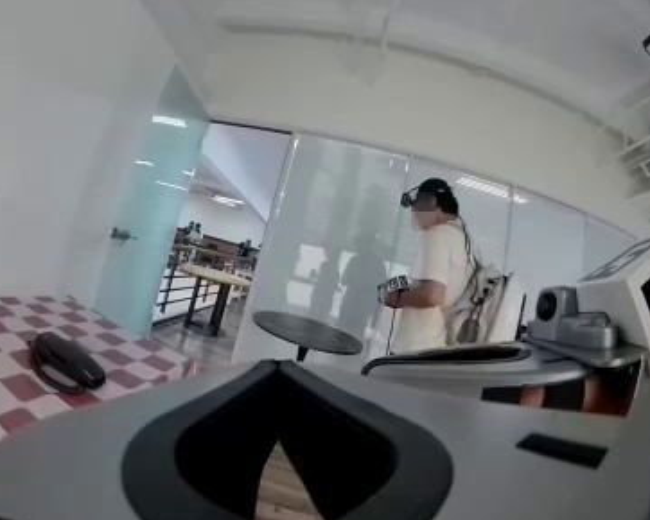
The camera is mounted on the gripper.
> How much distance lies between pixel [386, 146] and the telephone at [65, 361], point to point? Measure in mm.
2610 millimeters
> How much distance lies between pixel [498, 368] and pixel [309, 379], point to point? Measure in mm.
91 millimeters
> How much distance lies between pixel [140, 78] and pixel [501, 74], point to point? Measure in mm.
3351 millimeters
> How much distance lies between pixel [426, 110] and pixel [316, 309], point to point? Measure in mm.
2165 millimeters
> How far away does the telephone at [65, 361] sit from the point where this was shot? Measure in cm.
38.9 centimeters
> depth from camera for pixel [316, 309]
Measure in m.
2.387 meters
